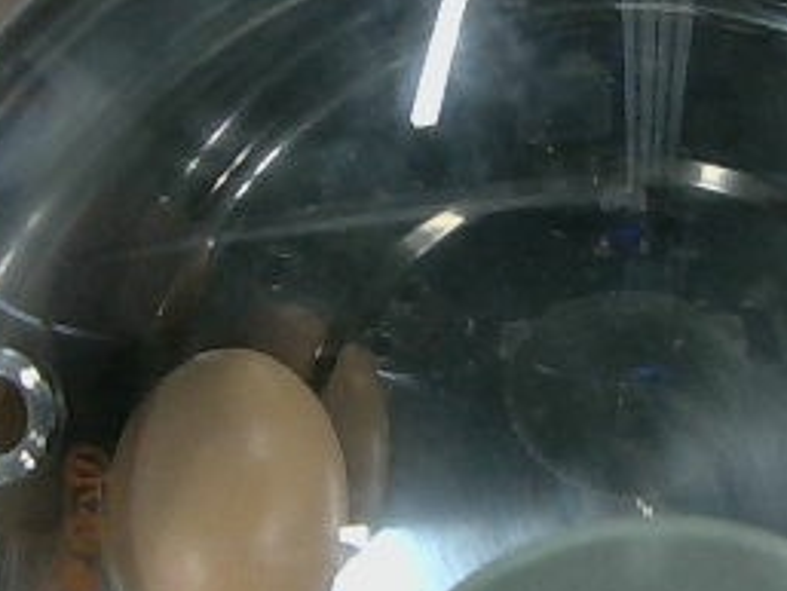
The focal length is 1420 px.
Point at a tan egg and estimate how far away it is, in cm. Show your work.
Location: (225, 506)
Edge pixels: (108, 512), (344, 512)
Size in pixels = 344 - 108 = 236 px
Actual size: about 4.2 cm
Distance from the camera = focal length * actual size / size in pixels = 1420 * 4.2 / 236 = 25.3 cm
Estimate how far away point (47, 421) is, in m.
0.227
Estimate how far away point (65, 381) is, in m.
0.232
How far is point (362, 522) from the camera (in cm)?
28.0
